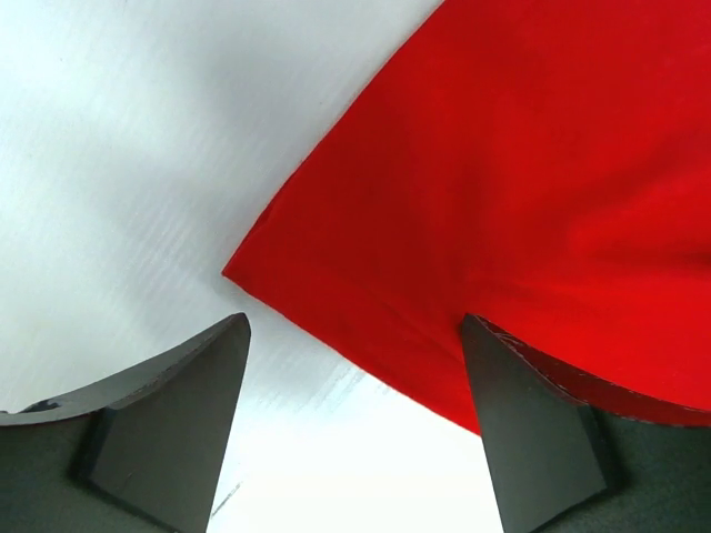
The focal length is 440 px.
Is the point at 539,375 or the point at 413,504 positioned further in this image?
the point at 413,504

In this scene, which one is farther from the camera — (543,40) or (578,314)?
(578,314)

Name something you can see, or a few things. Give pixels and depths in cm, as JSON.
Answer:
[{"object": "red t-shirt", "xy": [500, 167], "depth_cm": 14.2}]

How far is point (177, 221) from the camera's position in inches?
5.70

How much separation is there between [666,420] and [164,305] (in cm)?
14.4

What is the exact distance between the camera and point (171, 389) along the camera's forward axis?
0.294 ft

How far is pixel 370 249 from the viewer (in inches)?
5.87

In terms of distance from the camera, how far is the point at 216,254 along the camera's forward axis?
0.485 feet

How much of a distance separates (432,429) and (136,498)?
0.117m

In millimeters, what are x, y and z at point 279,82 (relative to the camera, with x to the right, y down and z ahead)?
(-24, -59, 134)

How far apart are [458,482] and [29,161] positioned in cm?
19.3

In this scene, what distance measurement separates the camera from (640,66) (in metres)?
0.134

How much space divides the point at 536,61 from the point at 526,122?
1.8cm

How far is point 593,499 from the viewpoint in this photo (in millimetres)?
67

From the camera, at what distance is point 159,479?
0.085m

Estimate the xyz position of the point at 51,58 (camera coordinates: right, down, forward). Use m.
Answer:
(-0.093, -0.066, 0.132)

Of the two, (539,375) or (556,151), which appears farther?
(556,151)

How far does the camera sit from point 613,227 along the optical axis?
145 mm
